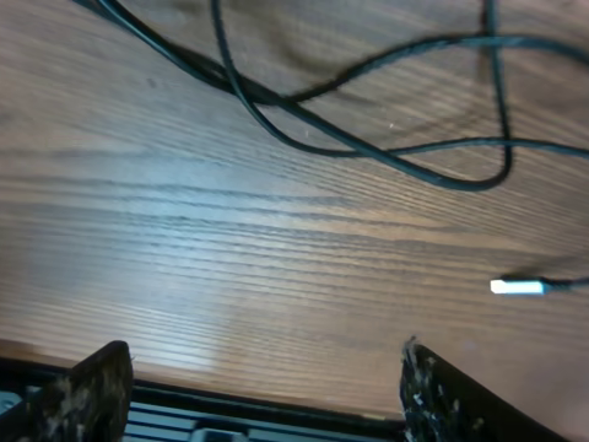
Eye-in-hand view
What distance separates point (174, 357) from the camera?
1. 11.8 inches
2. 5.5 inches
3. 17.3 inches
4. 8.0 inches
=> 1
Find the depth of point (91, 114).
1. 7.6 inches
2. 13.7 inches
3. 4.2 inches
4. 2.3 inches
=> 1
What's the distance to point (447, 276) from the camera position?
1. 10.6 inches
2. 20.9 inches
3. 81.4 inches
4. 41.2 inches
=> 1
Quick one: depth of point (190, 89)?
1. 15.4 inches
2. 7.5 inches
=> 2
Please tell me the depth of point (178, 235) as seen from the camera.
1. 9.3 inches
2. 37.4 inches
3. 18.7 inches
4. 75.0 inches
=> 1
How far are point (372, 158) and point (481, 74) from each other?
1. 2.5 inches
2. 4.2 inches
=> 1
